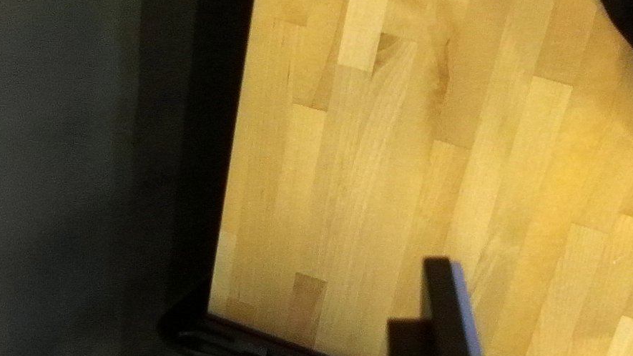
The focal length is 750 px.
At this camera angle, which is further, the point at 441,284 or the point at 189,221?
the point at 189,221

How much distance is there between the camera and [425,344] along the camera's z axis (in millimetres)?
126

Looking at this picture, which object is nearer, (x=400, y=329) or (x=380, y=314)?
(x=400, y=329)

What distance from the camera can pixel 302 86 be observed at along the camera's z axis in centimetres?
58.6

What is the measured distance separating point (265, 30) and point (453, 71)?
148mm

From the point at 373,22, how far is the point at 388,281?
0.668ft

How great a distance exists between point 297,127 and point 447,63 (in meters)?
0.129

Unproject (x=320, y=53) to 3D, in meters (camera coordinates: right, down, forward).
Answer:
(0.004, -0.093, 0.574)

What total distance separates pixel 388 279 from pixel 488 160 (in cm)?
12.9

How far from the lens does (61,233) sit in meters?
0.692

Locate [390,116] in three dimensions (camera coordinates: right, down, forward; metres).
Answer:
(0.056, -0.046, 0.567)

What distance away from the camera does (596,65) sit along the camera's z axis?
50.6cm

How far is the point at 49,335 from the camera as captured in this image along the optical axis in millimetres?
713

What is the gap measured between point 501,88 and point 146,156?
40.0cm

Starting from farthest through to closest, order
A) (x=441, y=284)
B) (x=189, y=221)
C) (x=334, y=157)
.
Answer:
(x=189, y=221), (x=334, y=157), (x=441, y=284)

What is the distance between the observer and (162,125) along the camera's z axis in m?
0.799

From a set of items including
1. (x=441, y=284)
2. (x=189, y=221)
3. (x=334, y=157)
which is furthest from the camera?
(x=189, y=221)

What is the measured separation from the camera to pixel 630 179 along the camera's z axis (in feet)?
1.695

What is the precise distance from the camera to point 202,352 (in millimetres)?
637

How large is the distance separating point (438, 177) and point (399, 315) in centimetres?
12.4

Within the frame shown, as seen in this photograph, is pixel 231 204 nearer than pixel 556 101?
No

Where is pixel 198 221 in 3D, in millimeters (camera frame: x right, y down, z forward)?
(-141, 54, 920)

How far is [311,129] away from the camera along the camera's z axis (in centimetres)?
59.4
